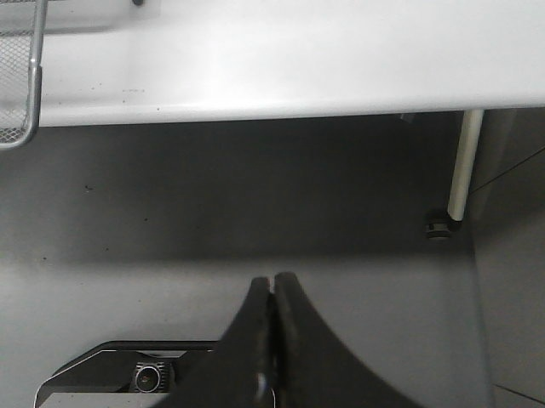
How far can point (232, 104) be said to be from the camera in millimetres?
381

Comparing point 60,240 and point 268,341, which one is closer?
point 268,341

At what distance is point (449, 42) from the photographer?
0.387 m

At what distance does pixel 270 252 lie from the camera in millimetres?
1069

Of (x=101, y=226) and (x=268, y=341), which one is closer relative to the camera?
(x=268, y=341)

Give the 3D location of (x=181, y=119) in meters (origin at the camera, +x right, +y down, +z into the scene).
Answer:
(-0.087, -0.070, 0.386)

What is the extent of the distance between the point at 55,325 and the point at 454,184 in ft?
3.396

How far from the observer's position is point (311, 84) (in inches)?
15.08

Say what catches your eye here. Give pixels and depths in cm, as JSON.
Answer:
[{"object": "white bench", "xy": [298, 59], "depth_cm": 39.0}]

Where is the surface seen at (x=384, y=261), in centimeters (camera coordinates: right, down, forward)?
(27.7, 16.9, 106.5)

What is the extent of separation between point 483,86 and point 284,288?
34.8 centimetres

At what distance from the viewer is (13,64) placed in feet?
1.306

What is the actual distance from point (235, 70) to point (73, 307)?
2.900 ft

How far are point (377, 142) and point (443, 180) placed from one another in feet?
0.655

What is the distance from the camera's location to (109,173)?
1118mm

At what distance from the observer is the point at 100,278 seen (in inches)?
41.39

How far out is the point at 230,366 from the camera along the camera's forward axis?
0.237 ft

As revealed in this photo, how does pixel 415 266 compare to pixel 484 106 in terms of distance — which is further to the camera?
pixel 415 266
